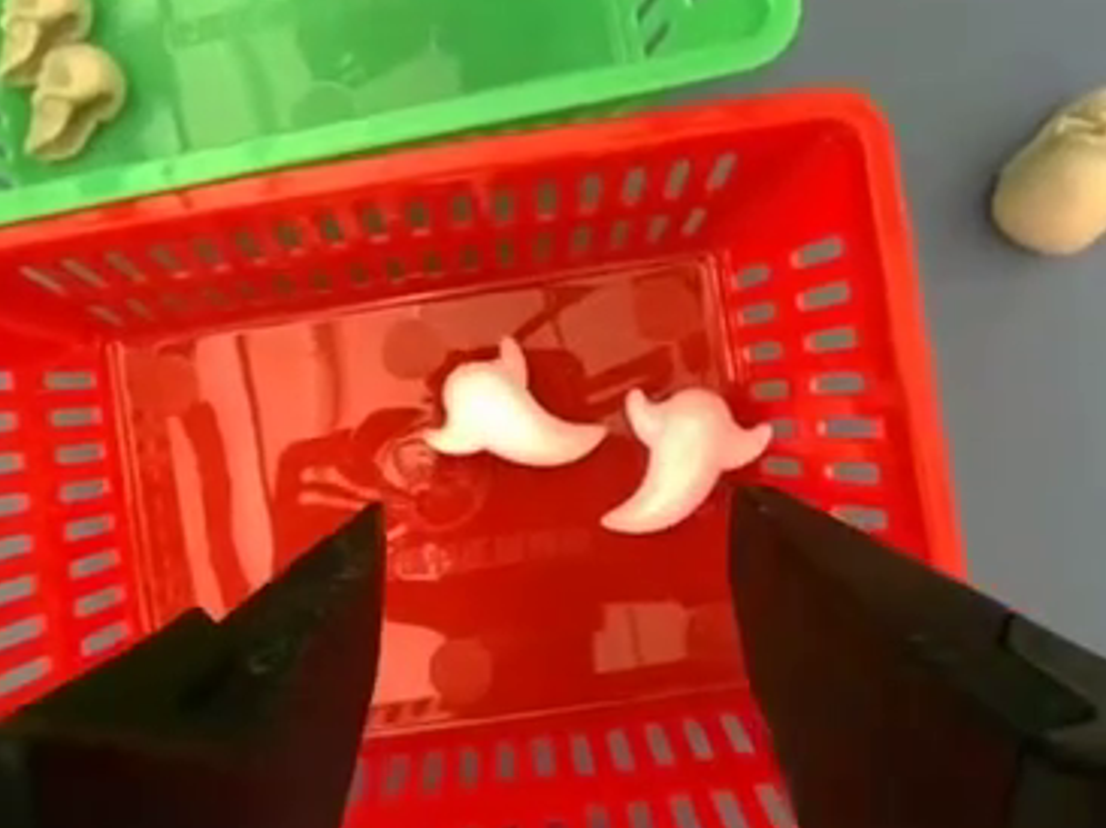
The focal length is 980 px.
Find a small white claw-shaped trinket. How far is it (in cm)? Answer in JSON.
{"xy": [699, 445], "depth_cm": 18.2}
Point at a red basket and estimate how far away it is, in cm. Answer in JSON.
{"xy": [164, 358], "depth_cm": 19.8}
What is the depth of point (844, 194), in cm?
14.4
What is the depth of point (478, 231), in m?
0.166
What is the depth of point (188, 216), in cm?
14.4
